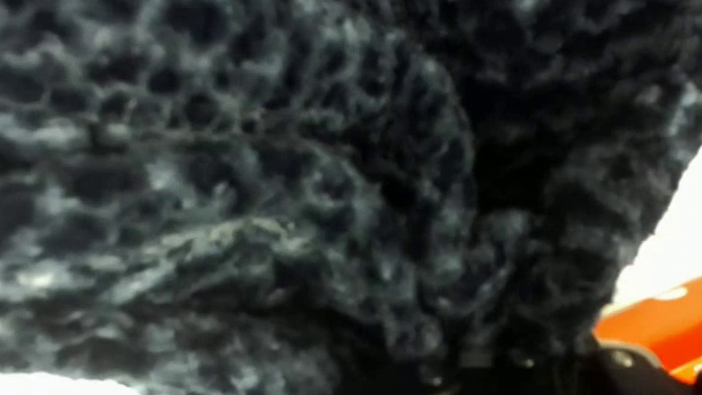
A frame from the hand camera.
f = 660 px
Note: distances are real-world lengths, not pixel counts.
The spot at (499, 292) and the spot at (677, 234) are 28.4 cm apart.
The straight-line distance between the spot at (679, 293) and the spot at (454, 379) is 30.6 cm.
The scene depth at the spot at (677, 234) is 36.6 cm.
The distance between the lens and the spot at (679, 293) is 36.8 cm.
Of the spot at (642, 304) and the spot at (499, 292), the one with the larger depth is the spot at (642, 304).
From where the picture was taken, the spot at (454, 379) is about 11.7 cm away.
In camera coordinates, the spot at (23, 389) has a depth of 24.6 cm.
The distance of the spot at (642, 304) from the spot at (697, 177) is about 7.8 cm.
